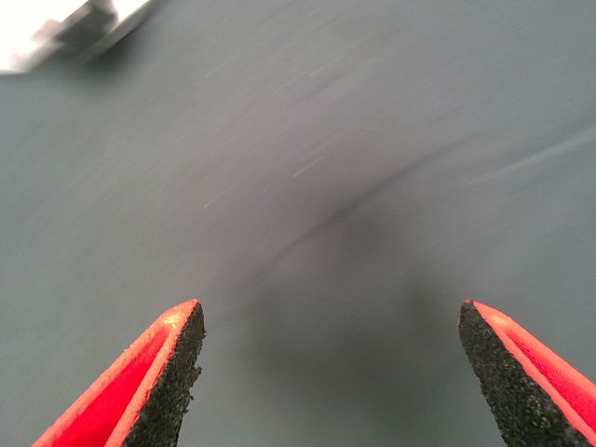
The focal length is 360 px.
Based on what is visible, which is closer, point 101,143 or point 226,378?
point 101,143

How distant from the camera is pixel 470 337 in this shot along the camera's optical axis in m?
0.092

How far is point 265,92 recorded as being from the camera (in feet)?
0.472

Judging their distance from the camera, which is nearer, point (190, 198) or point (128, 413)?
point (128, 413)

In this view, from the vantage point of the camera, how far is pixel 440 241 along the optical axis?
0.525 ft

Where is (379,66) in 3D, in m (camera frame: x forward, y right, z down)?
(0.142, 0.032, -0.066)

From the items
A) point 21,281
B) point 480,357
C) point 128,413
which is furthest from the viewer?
point 21,281

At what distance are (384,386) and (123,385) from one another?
14.1 cm

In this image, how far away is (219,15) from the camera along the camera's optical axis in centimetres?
13.7

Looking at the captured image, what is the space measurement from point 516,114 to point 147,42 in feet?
0.498

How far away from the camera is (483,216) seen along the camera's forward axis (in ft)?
0.517

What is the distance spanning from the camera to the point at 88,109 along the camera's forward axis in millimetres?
143

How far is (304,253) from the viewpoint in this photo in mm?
160

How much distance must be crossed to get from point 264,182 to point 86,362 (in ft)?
0.403

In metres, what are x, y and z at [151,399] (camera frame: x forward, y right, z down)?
(0.066, -0.028, 0.031)

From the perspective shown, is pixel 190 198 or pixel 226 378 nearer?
pixel 190 198

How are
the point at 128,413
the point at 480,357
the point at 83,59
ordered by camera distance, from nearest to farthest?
the point at 128,413 → the point at 480,357 → the point at 83,59

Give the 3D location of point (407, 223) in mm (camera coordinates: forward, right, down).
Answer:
(158, 48, -3)

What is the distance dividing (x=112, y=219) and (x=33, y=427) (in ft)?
0.392

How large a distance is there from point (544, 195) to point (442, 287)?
60 millimetres

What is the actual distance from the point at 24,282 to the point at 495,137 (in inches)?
8.55

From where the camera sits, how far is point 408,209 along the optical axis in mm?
156

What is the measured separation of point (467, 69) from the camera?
0.143 metres
